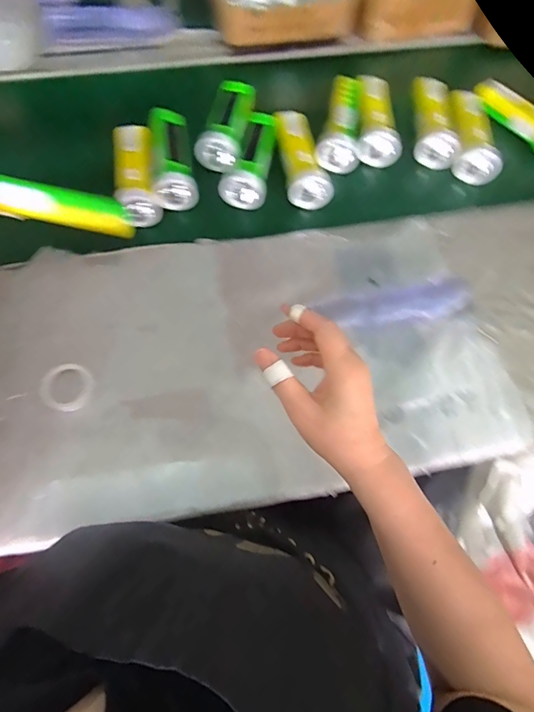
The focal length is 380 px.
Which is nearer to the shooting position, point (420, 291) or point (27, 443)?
point (27, 443)

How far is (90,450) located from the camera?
1.328 feet

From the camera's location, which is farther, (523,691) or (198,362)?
(198,362)

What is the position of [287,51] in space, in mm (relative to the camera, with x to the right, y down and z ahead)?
(33, -509, 628)

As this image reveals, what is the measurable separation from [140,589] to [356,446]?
0.170 meters

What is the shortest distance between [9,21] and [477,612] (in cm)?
102.0

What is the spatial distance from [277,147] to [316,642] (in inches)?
22.39

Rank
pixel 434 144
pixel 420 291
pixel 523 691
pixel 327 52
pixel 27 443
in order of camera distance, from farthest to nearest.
pixel 327 52
pixel 434 144
pixel 420 291
pixel 27 443
pixel 523 691

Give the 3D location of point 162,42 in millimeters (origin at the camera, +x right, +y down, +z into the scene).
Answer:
(-179, -537, 643)

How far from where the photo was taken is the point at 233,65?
0.652 metres

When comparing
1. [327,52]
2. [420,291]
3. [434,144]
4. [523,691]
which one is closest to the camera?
[523,691]

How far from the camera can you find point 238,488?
401mm

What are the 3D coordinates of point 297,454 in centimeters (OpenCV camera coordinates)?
(3.3, 10.7, 40.8)

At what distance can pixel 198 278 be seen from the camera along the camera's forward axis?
0.489 meters

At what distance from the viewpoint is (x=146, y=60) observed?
652mm

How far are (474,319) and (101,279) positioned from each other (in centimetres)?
47.5

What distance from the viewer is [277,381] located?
29.5 cm

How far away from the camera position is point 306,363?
0.363 m

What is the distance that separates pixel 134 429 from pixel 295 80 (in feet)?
2.128

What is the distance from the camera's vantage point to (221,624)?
218mm

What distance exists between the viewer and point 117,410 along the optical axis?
0.425m

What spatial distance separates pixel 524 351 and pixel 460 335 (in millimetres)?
75

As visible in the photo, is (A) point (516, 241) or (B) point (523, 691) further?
(A) point (516, 241)
